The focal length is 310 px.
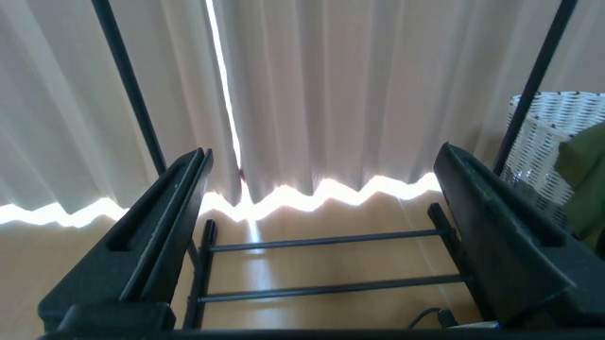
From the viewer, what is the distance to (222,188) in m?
1.037

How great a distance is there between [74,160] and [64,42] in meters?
0.386

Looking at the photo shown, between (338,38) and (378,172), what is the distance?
0.479m

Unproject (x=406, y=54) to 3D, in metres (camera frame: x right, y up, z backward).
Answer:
(0.294, 0.310, -0.838)

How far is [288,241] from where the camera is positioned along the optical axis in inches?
37.41

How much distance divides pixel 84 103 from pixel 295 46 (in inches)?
23.38

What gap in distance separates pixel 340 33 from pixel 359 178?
473 millimetres

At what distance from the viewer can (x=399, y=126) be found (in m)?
0.964

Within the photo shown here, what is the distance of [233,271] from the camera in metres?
0.880

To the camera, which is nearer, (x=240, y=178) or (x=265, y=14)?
(x=265, y=14)

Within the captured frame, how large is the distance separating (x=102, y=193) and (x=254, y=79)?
682 mm

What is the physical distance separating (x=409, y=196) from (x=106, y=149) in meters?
1.005

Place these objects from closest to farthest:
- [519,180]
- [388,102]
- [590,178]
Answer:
[590,178] < [519,180] < [388,102]

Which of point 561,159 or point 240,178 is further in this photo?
point 240,178

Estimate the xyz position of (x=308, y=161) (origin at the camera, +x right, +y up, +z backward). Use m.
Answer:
(0.031, 0.019, -0.990)

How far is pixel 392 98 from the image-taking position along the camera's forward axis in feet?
2.992

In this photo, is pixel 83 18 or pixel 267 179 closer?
pixel 83 18

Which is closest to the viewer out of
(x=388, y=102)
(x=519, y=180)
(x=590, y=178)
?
(x=590, y=178)

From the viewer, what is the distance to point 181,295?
817mm

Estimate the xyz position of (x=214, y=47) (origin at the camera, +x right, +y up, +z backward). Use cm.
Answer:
(-21.2, 30.1, -77.1)

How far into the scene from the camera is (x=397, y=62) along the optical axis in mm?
850

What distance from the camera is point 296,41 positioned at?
2.544 feet

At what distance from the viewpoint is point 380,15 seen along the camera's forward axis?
0.766 m
